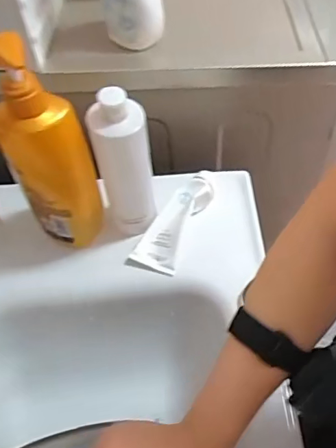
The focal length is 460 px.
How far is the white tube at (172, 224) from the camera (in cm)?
61.8
